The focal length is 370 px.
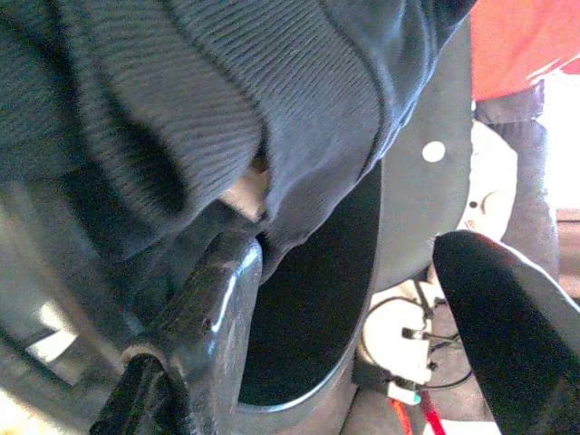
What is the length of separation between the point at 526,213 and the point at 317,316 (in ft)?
2.864

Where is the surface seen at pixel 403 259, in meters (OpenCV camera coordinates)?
(0.137, 0.055, 0.438)

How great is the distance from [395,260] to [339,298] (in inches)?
5.54

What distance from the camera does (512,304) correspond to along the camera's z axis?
7.1cm

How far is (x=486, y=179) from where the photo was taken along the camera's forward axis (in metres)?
0.818

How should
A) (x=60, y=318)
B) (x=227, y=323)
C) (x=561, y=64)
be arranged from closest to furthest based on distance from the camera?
(x=227, y=323) < (x=60, y=318) < (x=561, y=64)

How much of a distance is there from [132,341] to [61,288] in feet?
0.113

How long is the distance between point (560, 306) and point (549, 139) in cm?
113.0

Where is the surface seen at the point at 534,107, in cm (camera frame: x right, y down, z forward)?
(62.2, -27.0, 92.7)

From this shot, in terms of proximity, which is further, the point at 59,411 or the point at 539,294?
the point at 59,411

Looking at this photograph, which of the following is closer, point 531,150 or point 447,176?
point 447,176

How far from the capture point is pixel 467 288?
8.7cm

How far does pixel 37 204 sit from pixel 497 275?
0.315 ft

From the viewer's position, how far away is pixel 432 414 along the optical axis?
94.0cm

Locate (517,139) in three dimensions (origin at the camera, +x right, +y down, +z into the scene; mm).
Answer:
(587, -192, 938)

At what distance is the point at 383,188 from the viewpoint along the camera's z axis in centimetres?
35.2

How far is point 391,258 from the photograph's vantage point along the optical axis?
1.428 feet

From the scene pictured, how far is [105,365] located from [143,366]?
46 mm

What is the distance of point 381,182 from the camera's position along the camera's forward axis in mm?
351

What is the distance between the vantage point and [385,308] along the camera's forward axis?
865 millimetres

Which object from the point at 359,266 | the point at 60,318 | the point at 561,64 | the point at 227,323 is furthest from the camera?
the point at 561,64

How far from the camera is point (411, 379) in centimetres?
86.9

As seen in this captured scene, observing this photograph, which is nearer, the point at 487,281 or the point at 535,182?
the point at 487,281
